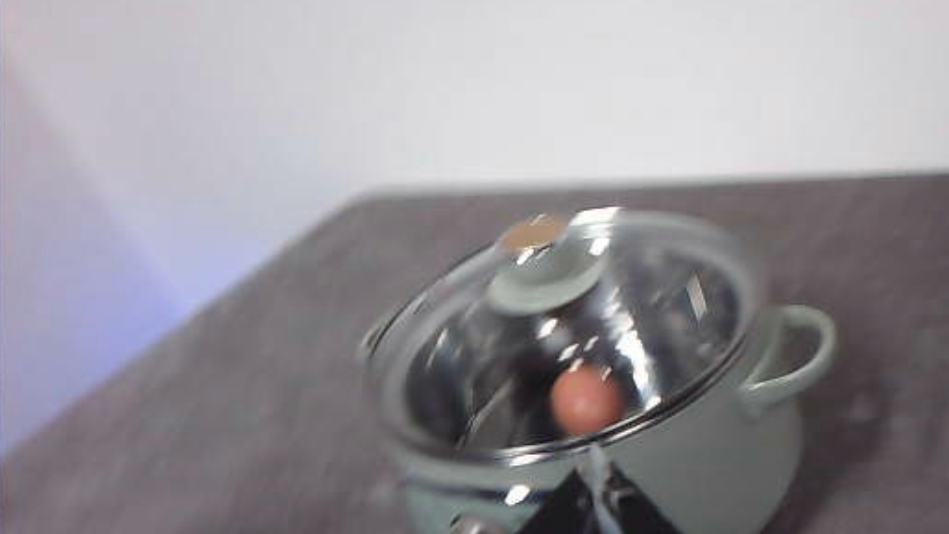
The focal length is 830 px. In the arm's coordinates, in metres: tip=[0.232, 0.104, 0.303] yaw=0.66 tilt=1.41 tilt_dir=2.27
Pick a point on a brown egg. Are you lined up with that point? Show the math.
Brown egg: at (586, 400)
Where the gripper would land if it went straight down: below the image
Error right in the image ~ -0.050 m
Error up in the image ~ 0.304 m
Image right, in the arm's axes = (cos(yaw), sin(yaw)) = (cos(0.66), sin(0.66)) = (0.790, 0.613)
Image up, in the arm's axes = (-sin(yaw), cos(yaw)) = (-0.613, 0.790)
Move = error right * image right + error up * image up = -0.050 * (0.790, 0.613) + 0.304 * (-0.613, 0.790) = (-0.226, 0.210) m
Goal = tip + move = (0.232, 0.104) + (-0.226, 0.210) = (0.006, 0.314) m
Length of the move = sqrt((-0.226)**2 + 0.210**2) = 0.309 m
Lined up (within 0.02 m)? 0.309 >= 0.02, so no
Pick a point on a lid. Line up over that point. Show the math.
Lid: at (565, 329)
Where the gripper would land if it went straight down: below the image
Error right in the image ~ -0.064 m
Error up in the image ~ 0.380 m
Image right, in the arm's axes = (cos(yaw), sin(yaw)) = (cos(0.66), sin(0.66)) = (0.790, 0.613)
Image up, in the arm's axes = (-sin(yaw), cos(yaw)) = (-0.613, 0.790)
Move = error right * image right + error up * image up = -0.064 * (0.790, 0.613) + 0.380 * (-0.613, 0.790) = (-0.284, 0.261) m
Goal = tip + move = (0.232, 0.104) + (-0.284, 0.261) = (-0.052, 0.365) m
Length of the move = sqrt((-0.284)**2 + 0.261**2) = 0.386 m
Lined up before moving (within 0.02 m)? 0.386 >= 0.02, so no
